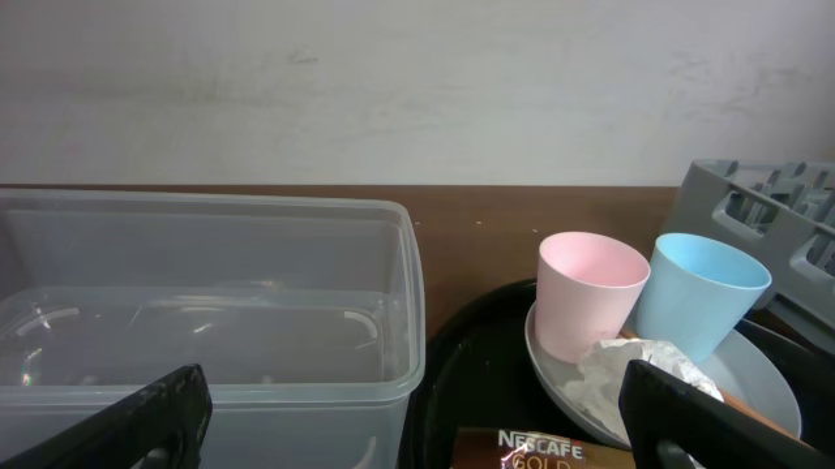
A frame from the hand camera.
> Someone directly behind the camera, looking where it looks, wants to face the pink cup. Should they turn right or left?
right
> If someone viewed this photo upside down, would the brown wrapper look higher than the pink cup to them?
yes
> Using screen coordinates where y increases downward, is the dy needed to move a cursor from the brown wrapper to the pink cup positive or negative?
negative
> To get the pink cup out of the picture by the shortest sideways route, do I slide it left or right?
right
